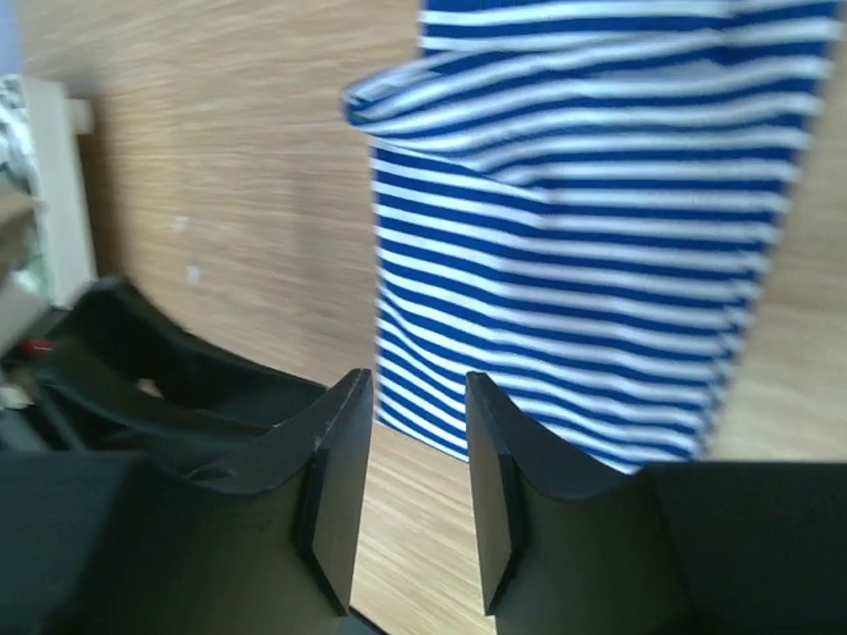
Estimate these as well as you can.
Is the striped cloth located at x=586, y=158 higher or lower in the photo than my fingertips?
higher

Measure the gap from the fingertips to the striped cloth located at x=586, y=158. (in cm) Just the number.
10.5

